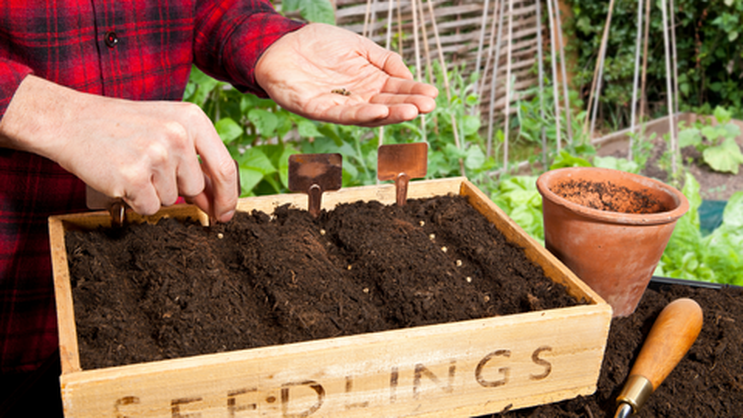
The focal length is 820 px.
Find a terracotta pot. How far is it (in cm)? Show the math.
Position in the image: (609, 234)
Edge pixels: (537, 180), (653, 268)
Apparent span = √((653 − 537)² + (268 − 180)²) = 146 px
True span ≈ 13.4 cm
Depth = focal length × true span ÷ apparent span = 820 × 13.4 ÷ 146 = 75.3 cm
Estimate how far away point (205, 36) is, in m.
0.882
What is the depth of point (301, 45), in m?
0.855
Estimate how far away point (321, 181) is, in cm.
82.2
